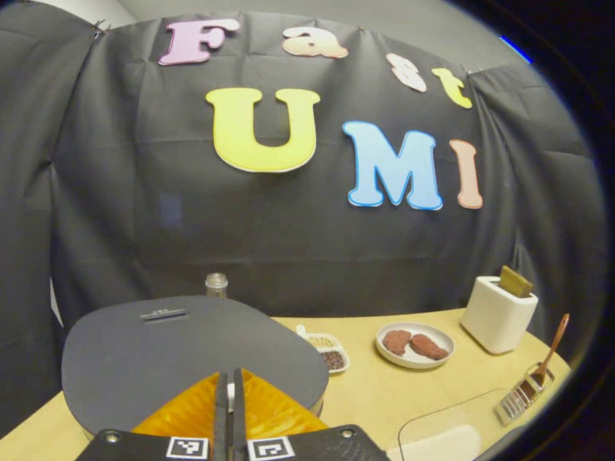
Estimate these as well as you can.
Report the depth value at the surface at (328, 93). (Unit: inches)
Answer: 30.4 inches
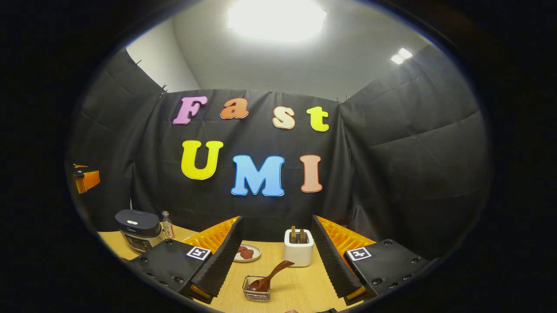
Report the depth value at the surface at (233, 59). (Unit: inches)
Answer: 78.9 inches
